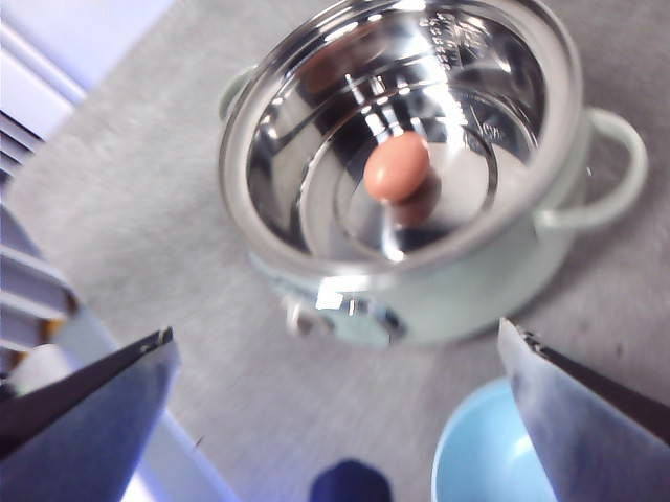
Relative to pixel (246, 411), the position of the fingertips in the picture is higher.
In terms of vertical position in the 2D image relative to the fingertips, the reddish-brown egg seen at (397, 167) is further up.
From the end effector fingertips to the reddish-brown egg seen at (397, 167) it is 8.9 in.
